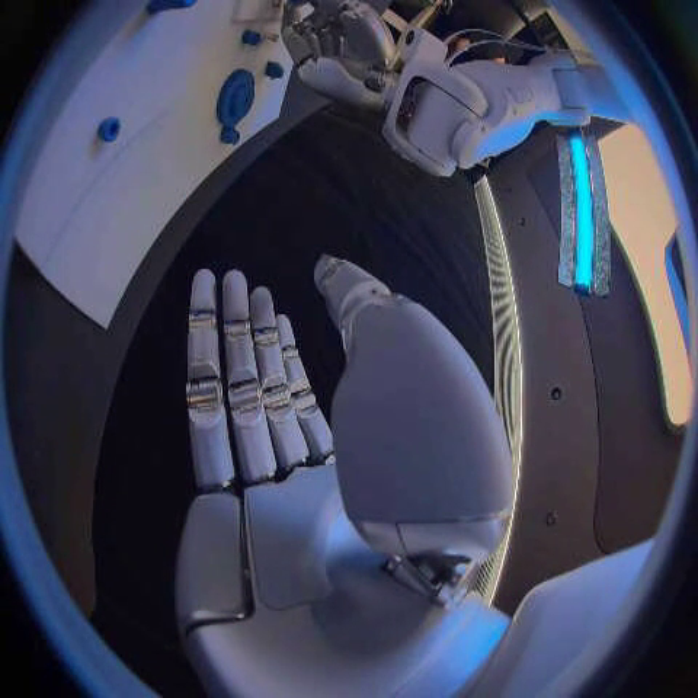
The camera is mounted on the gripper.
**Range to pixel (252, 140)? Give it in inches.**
Looks like 9.3 inches.

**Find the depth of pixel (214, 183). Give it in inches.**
Around 8.4 inches.

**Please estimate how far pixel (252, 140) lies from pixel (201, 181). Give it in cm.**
12.3 centimetres or so.

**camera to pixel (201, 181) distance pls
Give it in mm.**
181 millimetres or so.

